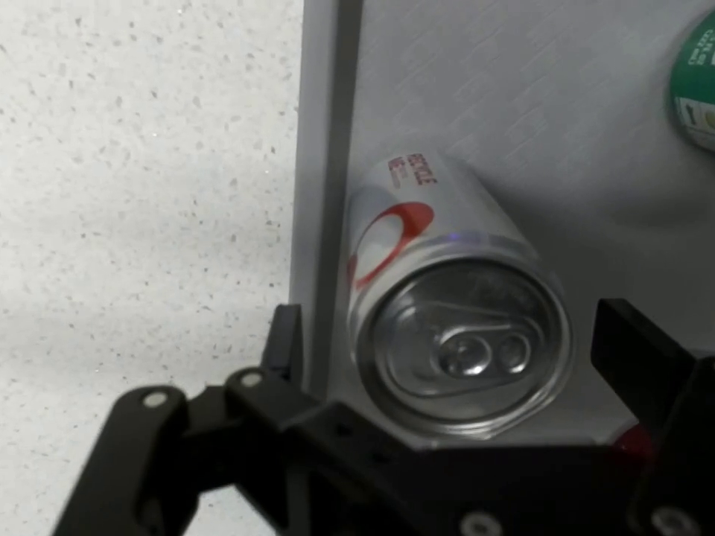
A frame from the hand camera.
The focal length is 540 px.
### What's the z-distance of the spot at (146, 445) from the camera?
3.6 in from the camera.

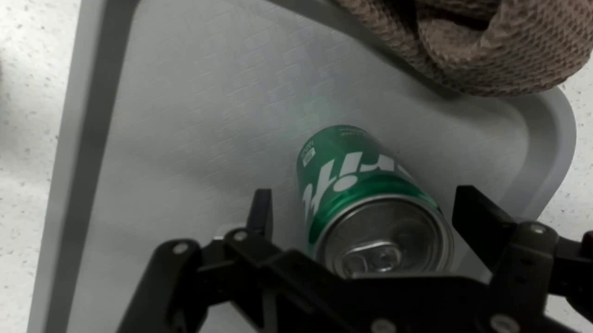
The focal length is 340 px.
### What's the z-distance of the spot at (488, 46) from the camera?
5.0 in from the camera.

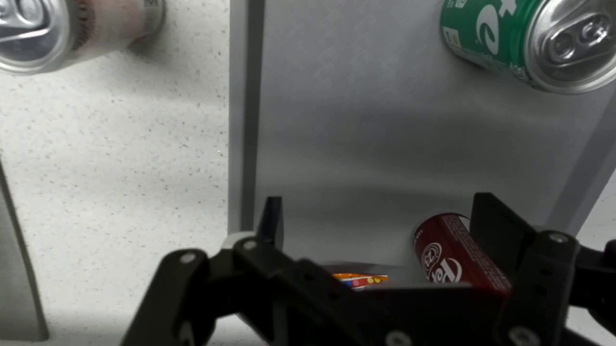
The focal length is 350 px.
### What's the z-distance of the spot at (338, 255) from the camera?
13.2 in from the camera.

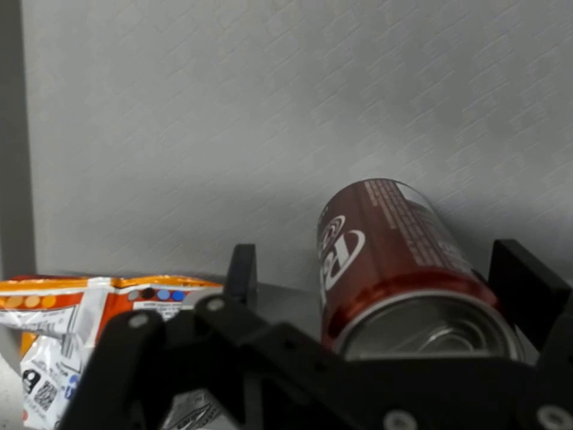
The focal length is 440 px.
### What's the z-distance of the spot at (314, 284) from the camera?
9.2 in from the camera.

